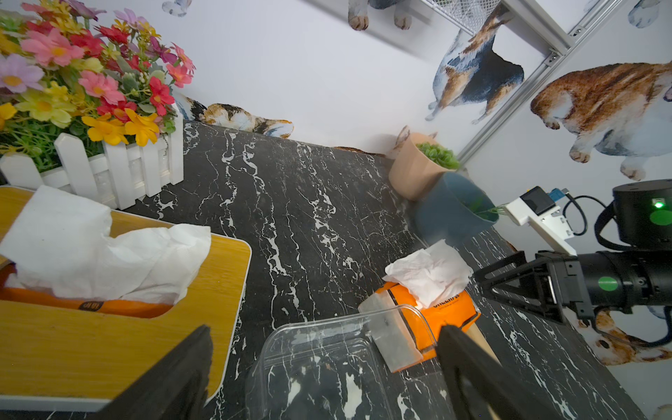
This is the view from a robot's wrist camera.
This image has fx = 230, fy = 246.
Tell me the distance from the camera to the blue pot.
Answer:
47.9 cm.
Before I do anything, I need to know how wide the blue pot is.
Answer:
16.5 cm.
